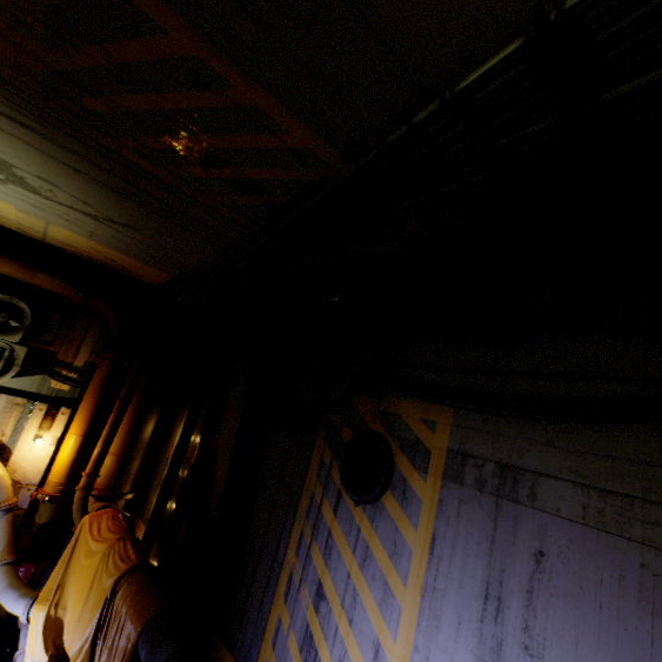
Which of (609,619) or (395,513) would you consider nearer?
(609,619)

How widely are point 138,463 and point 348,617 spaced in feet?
21.3

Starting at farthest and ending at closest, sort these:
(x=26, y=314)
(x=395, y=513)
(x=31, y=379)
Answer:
(x=31, y=379) → (x=26, y=314) → (x=395, y=513)

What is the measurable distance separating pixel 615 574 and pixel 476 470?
46.3 inches

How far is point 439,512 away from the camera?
365 centimetres

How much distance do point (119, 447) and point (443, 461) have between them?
24.4 feet

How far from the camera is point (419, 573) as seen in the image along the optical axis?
359 centimetres

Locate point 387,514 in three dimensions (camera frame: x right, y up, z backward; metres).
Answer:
(0.62, -1.97, -4.07)

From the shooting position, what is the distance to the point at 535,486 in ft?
10.2

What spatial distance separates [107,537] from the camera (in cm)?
668

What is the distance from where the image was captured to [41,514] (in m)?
7.77

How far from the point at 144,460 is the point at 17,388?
312 centimetres

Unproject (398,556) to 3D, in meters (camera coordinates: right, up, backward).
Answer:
(0.69, -2.26, -3.81)

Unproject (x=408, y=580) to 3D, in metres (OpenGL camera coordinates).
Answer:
(0.76, -2.39, -3.65)

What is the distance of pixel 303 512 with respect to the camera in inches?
199

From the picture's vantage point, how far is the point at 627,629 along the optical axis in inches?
95.4

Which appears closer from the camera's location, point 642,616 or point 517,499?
point 642,616

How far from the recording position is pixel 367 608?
152 inches

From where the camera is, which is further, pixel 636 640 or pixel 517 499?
pixel 517 499

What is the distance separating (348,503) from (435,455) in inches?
52.2

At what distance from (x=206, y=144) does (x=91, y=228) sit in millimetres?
4194

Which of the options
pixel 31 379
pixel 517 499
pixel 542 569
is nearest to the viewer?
pixel 542 569

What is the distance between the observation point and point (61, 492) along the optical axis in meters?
7.94
